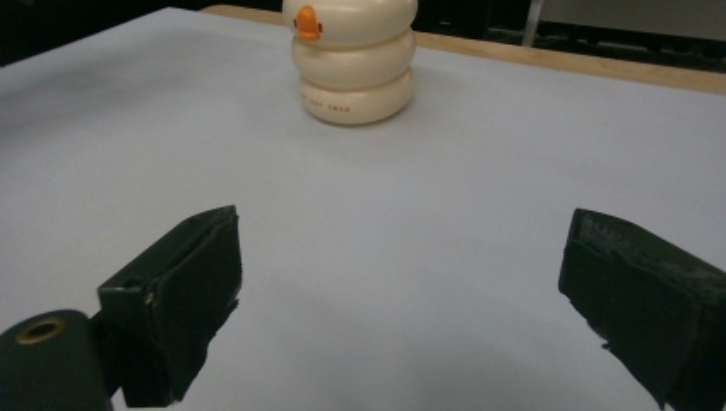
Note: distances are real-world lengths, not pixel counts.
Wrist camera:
- spatial distance the spot at (370, 324) to the spot at (584, 160): 19.4 centimetres
- true distance the spot at (346, 76) to the spot at (274, 381): 20.8 centimetres
- dist the spot at (630, 184) to the spot at (35, 74): 61.6 centimetres
- the spot at (35, 74) vs the spot at (209, 23) nearer camera: the spot at (35, 74)
